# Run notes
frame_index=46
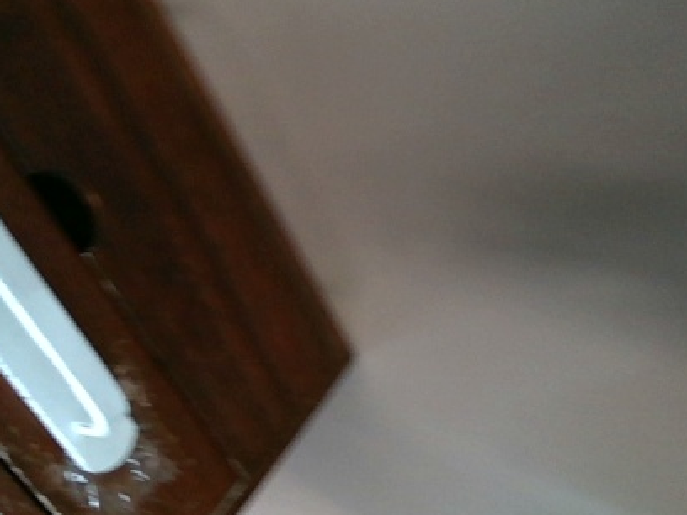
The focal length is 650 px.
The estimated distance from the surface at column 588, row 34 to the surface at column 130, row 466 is 26 centimeters.
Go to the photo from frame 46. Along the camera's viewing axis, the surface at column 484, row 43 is 27 centimeters out.
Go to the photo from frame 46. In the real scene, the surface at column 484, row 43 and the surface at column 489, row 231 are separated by 9 centimeters, point to point.
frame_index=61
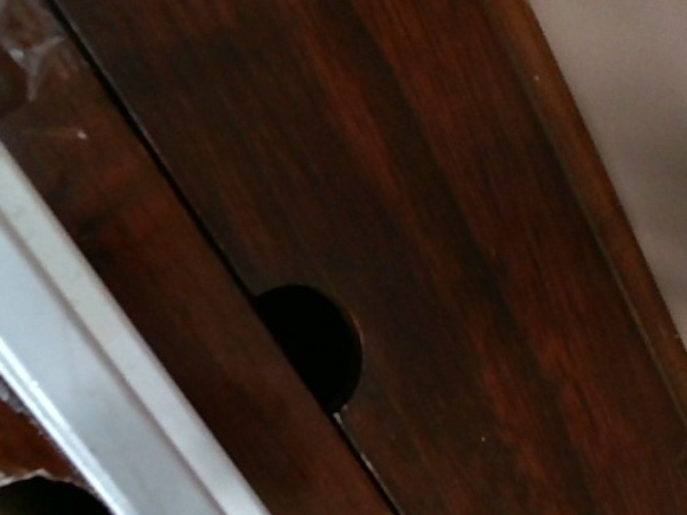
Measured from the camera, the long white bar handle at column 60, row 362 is 13 centimeters away.
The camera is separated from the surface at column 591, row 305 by 22 centimeters.
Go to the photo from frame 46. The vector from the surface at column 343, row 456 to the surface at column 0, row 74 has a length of 37 centimeters.
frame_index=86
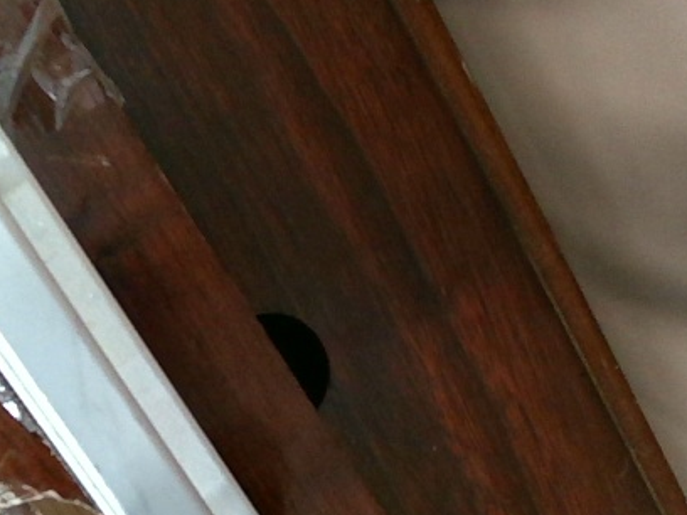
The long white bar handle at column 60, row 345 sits 12 centimeters from the camera.
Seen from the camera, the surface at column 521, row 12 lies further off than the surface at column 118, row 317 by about 8 centimeters.
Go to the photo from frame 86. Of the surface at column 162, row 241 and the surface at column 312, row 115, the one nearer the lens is the surface at column 162, row 241.
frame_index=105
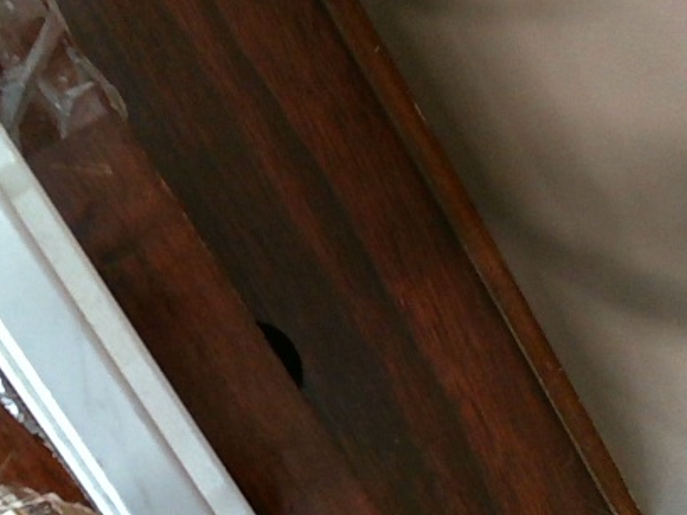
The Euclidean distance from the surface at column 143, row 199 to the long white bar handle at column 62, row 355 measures 5 centimeters.
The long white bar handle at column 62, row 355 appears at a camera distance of 12 centimeters.
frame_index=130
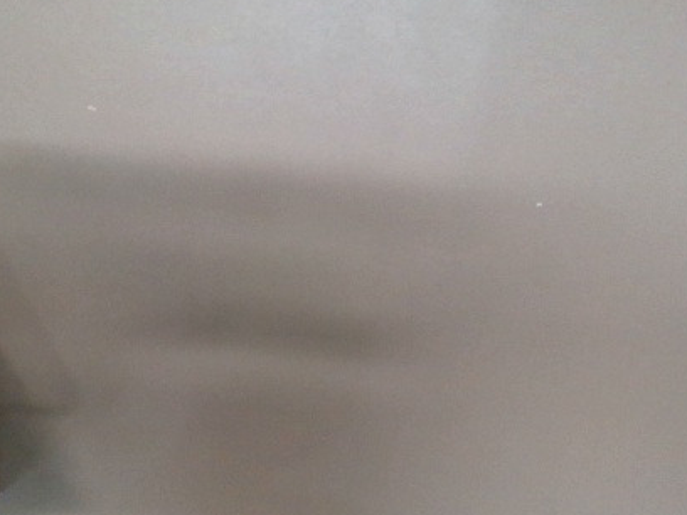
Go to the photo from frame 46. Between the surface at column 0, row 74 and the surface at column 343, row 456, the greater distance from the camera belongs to the surface at column 343, row 456.
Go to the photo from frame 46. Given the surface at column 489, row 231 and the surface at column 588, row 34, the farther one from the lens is the surface at column 489, row 231.
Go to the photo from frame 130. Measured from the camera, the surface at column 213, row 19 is 46 centimeters away.
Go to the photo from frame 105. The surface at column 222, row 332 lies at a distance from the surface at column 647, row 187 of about 13 centimeters.
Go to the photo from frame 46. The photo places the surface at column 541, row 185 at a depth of 30 centimeters.
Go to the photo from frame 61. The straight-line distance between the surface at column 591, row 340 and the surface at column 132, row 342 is 15 centimeters.
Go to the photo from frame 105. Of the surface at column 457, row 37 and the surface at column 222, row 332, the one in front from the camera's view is the surface at column 222, row 332.
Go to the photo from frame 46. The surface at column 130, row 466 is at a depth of 29 centimeters.
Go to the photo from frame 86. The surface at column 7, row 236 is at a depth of 11 centimeters.
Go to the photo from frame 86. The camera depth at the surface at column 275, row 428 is 16 centimeters.
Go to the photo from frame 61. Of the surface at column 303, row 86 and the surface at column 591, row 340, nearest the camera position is the surface at column 303, row 86.
